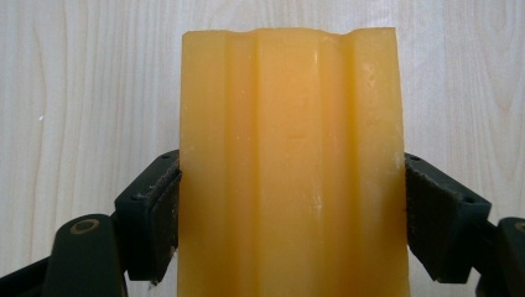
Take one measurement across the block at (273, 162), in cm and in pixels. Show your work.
True size ≈ 6.6 cm
Edges: (180, 162), (404, 162)
Size in pixels = 404 - 180 = 224 px
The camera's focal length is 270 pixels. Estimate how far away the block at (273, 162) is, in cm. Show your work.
Depth = focal length * true size / size in pixels = 270 * 6.6 / 224 = 8.0 cm
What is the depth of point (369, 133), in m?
0.078
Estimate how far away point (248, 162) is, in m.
0.078
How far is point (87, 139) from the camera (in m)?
0.173
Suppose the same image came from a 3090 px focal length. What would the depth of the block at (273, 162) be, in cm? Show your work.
Depth = focal length * true size / size in pixels = 3090 * 6.6 / 224 = 91.0 cm
